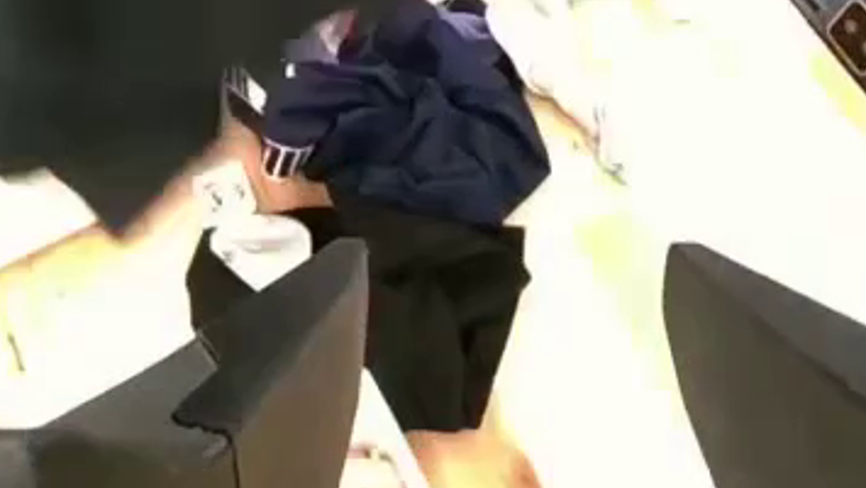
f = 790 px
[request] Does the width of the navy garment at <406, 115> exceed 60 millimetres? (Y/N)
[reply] Y.
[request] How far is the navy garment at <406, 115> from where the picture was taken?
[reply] 48.3 centimetres from the camera.
